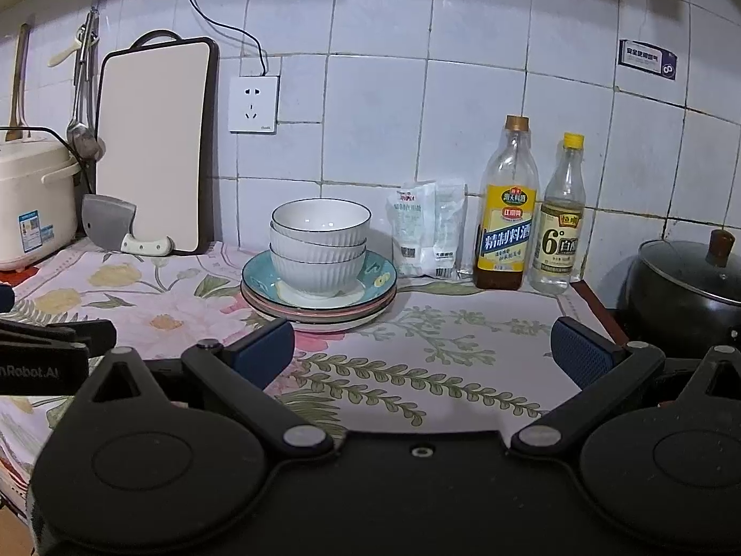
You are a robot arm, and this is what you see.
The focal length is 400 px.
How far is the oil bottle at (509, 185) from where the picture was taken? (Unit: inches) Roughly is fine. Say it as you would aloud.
twenty-two inches

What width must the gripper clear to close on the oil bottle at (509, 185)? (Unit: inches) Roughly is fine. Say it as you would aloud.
three inches

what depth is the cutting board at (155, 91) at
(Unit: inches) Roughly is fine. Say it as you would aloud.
twenty-two inches

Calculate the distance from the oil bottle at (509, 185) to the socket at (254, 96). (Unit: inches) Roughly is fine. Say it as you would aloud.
seventeen inches

